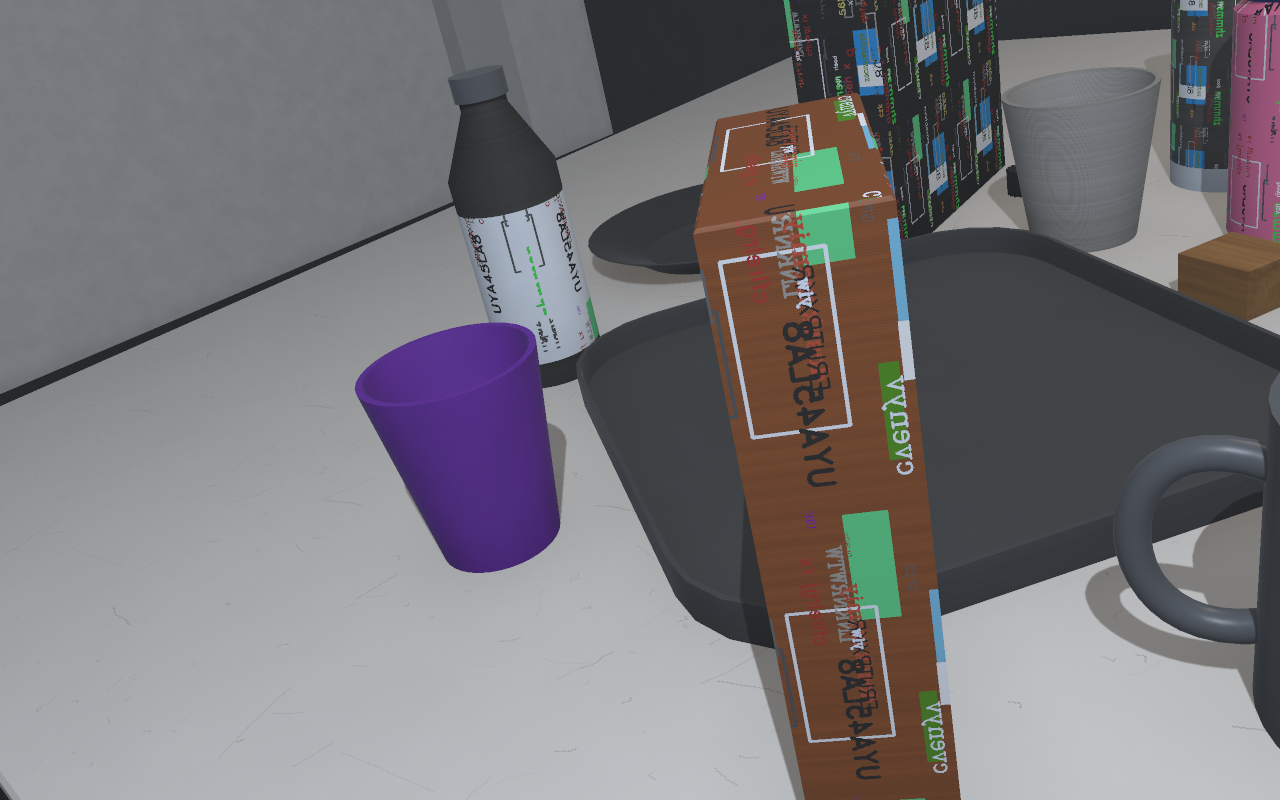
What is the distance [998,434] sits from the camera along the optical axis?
457 mm

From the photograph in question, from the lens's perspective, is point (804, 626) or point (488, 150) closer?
point (804, 626)

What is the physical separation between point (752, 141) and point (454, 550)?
10.12 inches

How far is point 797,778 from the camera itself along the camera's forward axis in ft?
1.039

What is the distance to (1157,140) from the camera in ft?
2.525

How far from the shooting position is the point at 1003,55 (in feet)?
3.685

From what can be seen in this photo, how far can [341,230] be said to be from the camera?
11.319 ft

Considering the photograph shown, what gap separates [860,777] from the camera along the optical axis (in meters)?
0.259

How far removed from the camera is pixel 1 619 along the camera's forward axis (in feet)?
1.652

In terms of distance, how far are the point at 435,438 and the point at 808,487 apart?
221mm

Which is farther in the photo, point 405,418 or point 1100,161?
point 1100,161

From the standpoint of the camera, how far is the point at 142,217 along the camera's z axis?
302.1cm

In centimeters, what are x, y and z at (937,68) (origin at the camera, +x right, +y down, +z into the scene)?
(19.0, -21.2, 67.5)

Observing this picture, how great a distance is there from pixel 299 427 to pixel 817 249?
1.632 ft

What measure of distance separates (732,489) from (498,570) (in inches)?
4.21

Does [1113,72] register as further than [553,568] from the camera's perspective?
Yes

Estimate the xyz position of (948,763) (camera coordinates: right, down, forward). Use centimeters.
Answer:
(7.4, 8.7, 25.4)

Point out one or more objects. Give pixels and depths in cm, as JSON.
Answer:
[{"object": "block", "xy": [1233, 274], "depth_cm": 50.1}]
